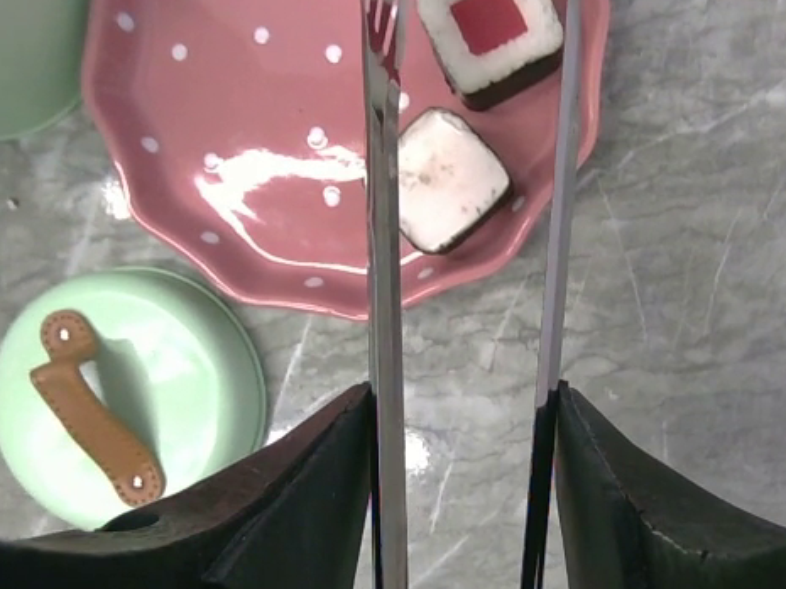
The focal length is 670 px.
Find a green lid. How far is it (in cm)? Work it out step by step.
Location: (178, 361)
Opposite edges: (0, 448), (242, 326)
Apparent size = sqrt((242 - 0)^2 + (448 - 326)^2) = 271 px
Real size: about 10.7 cm
Distance from the camera = focal length * real size / apparent size = 670 * 10.7 / 271 = 26.5 cm
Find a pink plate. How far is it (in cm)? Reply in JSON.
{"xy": [223, 61], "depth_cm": 25.8}
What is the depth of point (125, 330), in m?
0.254
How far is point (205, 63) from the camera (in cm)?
25.9
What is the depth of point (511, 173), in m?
0.249
